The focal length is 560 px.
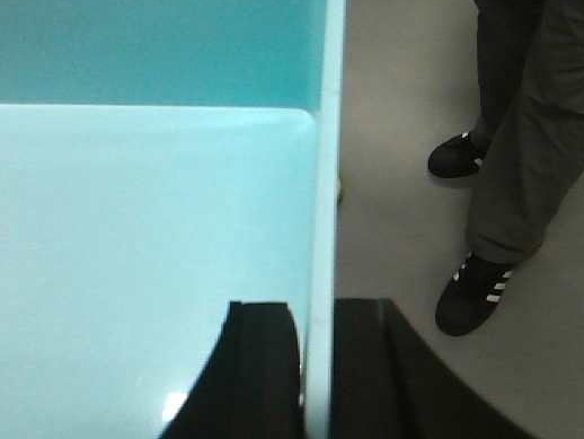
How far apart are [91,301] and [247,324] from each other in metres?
0.123

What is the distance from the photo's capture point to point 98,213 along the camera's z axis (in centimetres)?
22.1

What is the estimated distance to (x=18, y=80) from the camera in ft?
0.762

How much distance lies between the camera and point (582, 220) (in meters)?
1.258

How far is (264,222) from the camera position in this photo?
21.9cm

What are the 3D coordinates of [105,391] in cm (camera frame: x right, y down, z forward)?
(-6.3, 5.7, 19.5)

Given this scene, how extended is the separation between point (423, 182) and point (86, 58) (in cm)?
120.3

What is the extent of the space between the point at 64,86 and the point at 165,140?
4.7cm

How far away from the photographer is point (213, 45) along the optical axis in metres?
0.212

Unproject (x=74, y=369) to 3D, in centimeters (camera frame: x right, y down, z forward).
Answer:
(-7.4, 5.1, 19.8)

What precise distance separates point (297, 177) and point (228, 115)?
0.042m

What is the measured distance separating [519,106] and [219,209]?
0.798m

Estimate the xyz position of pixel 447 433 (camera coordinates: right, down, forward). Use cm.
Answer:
(2.0, 2.7, 7.4)

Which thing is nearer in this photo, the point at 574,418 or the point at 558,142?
the point at 558,142

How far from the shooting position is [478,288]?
1.132 m

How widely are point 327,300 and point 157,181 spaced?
136mm

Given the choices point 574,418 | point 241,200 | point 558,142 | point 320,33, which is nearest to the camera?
point 320,33

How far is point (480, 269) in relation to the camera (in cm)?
112.1

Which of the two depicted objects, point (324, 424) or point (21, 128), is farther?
point (21, 128)

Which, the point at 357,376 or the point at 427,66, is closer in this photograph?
the point at 357,376

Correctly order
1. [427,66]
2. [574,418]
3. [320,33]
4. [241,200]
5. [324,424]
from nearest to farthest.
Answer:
[324,424]
[320,33]
[241,200]
[574,418]
[427,66]

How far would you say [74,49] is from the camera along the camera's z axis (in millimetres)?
216

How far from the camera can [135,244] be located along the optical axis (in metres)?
0.216
